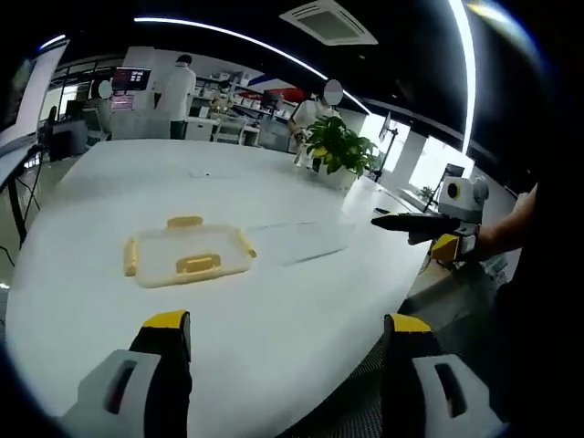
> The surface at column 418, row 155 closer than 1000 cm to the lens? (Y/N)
Y
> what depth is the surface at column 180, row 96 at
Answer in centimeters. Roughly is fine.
170 cm
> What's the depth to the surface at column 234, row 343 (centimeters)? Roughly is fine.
17 cm
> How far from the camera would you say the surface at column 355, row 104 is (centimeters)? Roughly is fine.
545 cm
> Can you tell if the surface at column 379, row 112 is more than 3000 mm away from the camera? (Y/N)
Y
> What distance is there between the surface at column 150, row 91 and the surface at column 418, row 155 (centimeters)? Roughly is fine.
672 cm
